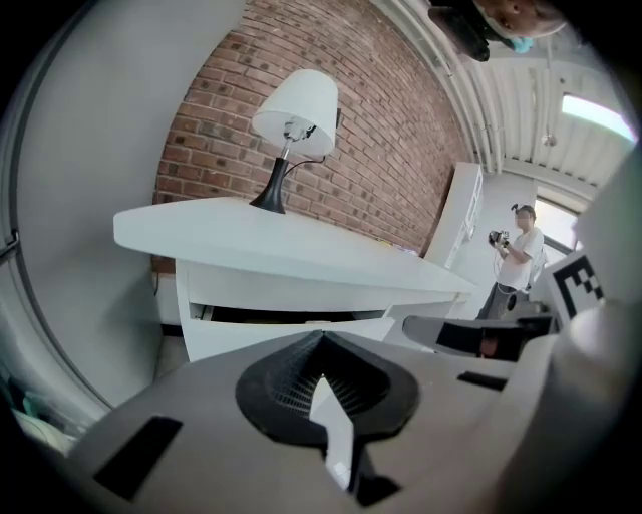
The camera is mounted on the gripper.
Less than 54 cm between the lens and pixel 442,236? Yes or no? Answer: No
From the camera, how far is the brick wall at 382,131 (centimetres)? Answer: About 72.5 cm
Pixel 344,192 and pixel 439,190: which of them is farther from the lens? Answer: Pixel 439,190
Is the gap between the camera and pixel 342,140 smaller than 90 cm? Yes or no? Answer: Yes
